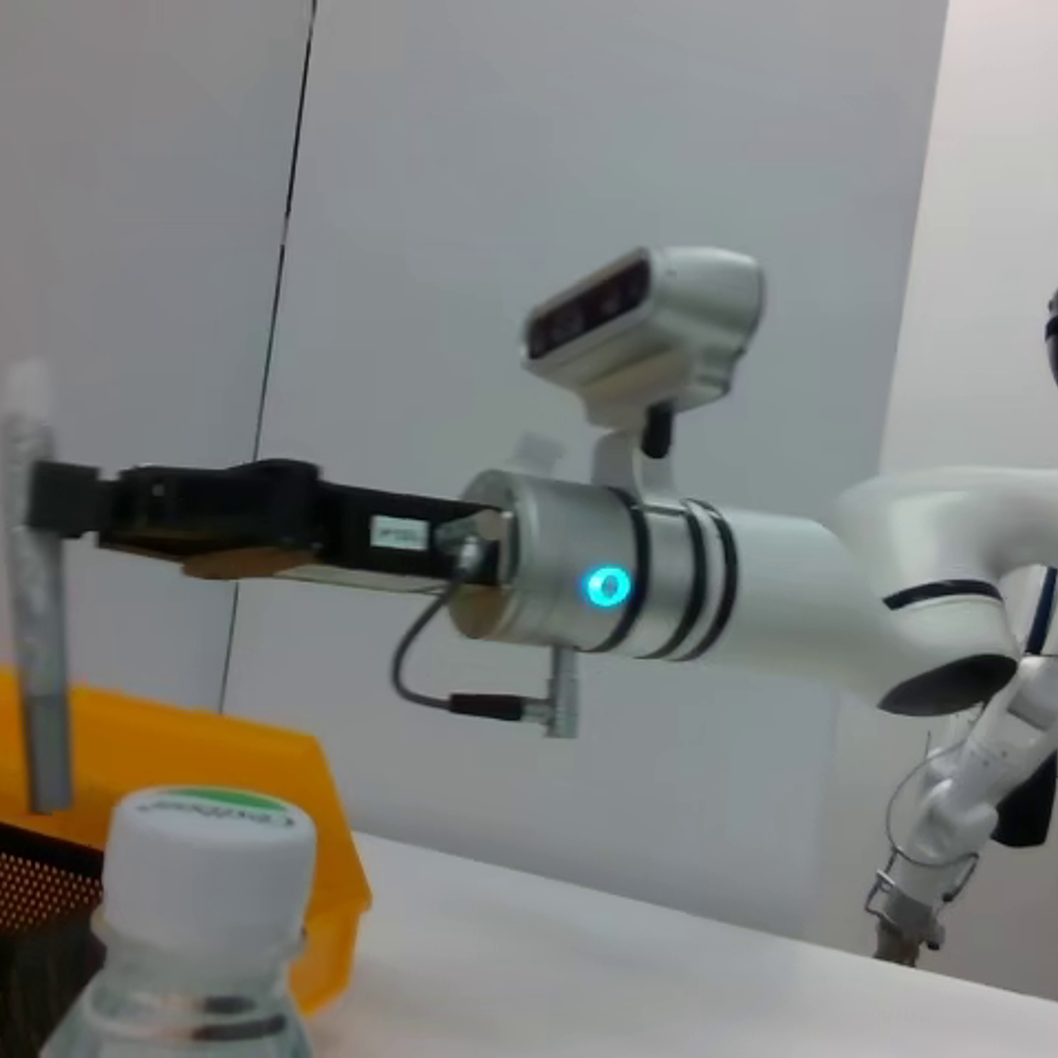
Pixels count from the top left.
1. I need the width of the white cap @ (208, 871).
About 3.1 cm.
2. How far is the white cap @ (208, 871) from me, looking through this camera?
About 19.5 cm.
